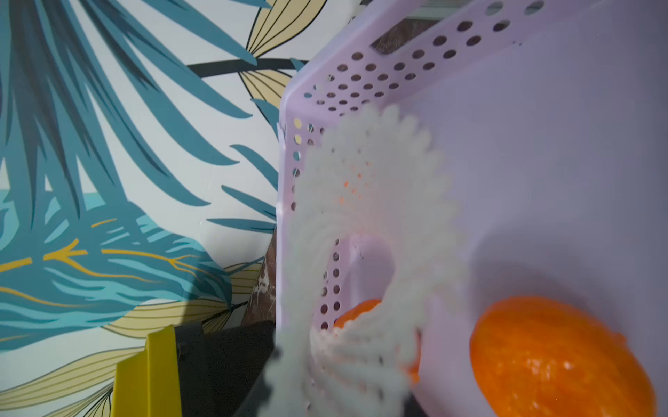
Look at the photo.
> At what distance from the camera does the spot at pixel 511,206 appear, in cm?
14.8 cm
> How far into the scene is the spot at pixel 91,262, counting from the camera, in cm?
29.8 cm
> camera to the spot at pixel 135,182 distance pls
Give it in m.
0.278 m
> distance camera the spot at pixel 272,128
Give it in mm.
330 mm
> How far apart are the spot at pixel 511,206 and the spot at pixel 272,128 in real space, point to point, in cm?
28.5 cm
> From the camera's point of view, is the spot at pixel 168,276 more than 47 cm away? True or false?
false
